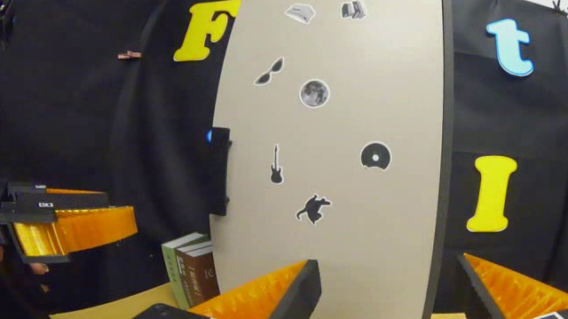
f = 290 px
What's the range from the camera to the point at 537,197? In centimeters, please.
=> The camera is 65 centimeters from the point at 537,197.
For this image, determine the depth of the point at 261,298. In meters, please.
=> Maybe 0.11 meters.
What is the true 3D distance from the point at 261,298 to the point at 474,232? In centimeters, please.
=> I'd say 89 centimeters.
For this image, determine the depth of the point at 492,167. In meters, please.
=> Roughly 0.71 meters from the viewpoint.
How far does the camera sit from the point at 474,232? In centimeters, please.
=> It's 74 centimeters away.
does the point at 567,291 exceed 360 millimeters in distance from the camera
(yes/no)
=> yes
